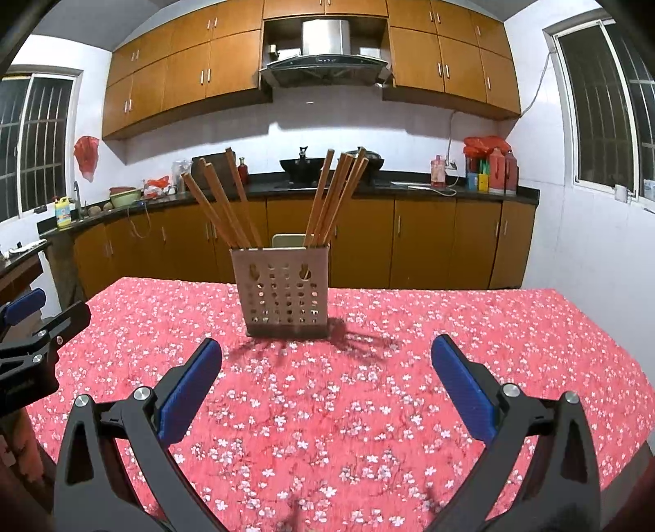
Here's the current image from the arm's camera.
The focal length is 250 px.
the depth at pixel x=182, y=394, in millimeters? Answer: Around 70 millimeters.
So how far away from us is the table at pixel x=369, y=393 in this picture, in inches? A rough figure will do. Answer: Roughly 11 inches.
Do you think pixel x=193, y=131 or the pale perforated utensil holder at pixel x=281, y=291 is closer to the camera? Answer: The pale perforated utensil holder at pixel x=281, y=291 is closer.
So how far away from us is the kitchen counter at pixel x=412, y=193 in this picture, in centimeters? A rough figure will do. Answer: About 140 centimeters.
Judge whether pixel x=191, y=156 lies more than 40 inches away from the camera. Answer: yes
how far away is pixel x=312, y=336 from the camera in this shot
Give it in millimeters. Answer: Close to 375 millimeters.
